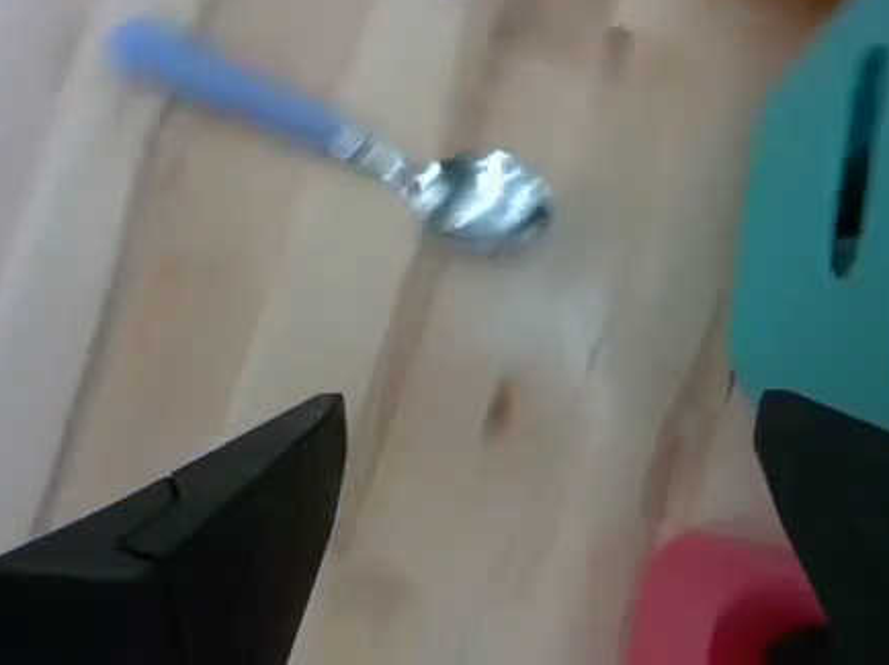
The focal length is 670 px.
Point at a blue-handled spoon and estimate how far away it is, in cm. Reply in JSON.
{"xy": [347, 134], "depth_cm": 23.4}
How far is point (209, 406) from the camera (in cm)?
22.7
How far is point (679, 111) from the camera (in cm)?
25.0
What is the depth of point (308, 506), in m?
0.090
